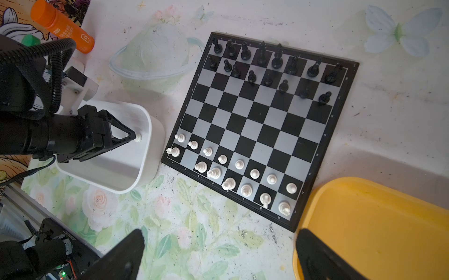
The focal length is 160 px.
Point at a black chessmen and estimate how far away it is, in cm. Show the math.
Pixel: (276, 62)
Edge pixels: (275, 68), (282, 47)
Size in pixels = sqrt((282 - 275)**2 + (68 - 47)**2) = 22 px
Actual size ~ 3.9 cm
Distance from the camera = focal length * actual size / size in pixels = 160 * 3.9 / 22 = 28.4 cm
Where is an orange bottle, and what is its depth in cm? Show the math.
Pixel: (45, 15)
Edge pixels: (56, 35), (68, 18)
Size in pixels = sqrt((68 - 56)**2 + (35 - 18)**2) = 21 px
Actual size ~ 5.0 cm
Distance from the camera = focal length * actual size / size in pixels = 160 * 5.0 / 21 = 38.1 cm
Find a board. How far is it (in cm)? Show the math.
Pixel: (258, 124)
Edge pixels: (227, 197), (285, 46)
Size in pixels = sqrt((285 - 227)**2 + (197 - 46)**2) = 162 px
Actual size ~ 28.6 cm
Distance from the camera = focal length * actual size / size in pixels = 160 * 28.6 / 162 = 28.2 cm
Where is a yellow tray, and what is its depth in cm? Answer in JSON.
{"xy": [385, 230], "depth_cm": 23.7}
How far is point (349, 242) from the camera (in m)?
0.247
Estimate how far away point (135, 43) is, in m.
0.418
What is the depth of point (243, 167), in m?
0.290
